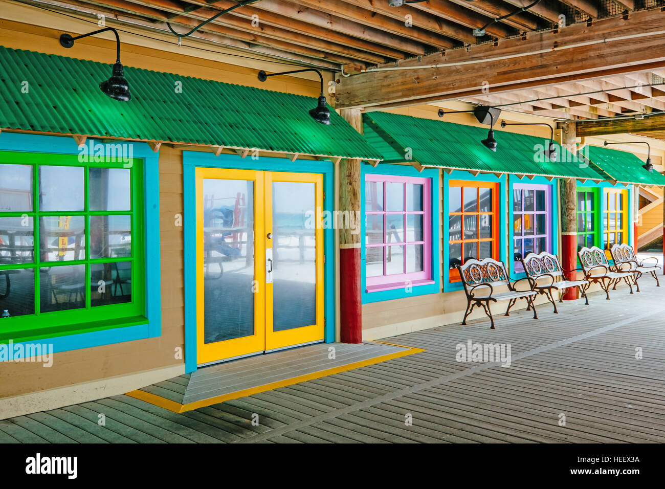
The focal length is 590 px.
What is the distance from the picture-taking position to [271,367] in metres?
5.93

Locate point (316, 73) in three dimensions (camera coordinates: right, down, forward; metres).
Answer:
(-0.18, -2.02, 6.94)

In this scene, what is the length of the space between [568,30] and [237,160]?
131 inches

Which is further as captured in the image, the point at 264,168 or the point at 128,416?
the point at 264,168

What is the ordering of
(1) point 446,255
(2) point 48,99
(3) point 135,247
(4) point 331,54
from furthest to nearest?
(1) point 446,255 > (4) point 331,54 > (3) point 135,247 > (2) point 48,99

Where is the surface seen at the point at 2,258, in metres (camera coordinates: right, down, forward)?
(-2.59, 0.11, 4.62)

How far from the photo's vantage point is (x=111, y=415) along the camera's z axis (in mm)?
4605

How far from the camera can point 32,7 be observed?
471 centimetres

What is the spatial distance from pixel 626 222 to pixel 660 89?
5465 mm

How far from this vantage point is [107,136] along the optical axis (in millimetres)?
4574

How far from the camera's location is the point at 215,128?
5422 mm

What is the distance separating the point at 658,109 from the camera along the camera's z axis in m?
9.90

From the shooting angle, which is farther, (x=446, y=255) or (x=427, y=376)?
(x=446, y=255)

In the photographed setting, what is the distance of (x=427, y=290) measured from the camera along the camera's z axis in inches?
322

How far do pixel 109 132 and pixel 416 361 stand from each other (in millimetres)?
3786

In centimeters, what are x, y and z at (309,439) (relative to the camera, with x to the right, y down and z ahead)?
(-16, 136, 409)

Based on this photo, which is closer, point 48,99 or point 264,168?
point 48,99

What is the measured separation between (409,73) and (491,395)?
3.39 metres

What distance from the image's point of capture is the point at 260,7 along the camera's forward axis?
15.9 feet

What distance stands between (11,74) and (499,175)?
7.02 metres

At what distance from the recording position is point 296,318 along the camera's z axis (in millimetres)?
6746

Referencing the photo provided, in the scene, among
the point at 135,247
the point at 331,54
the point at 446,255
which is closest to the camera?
the point at 135,247

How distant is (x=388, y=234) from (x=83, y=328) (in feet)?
13.5
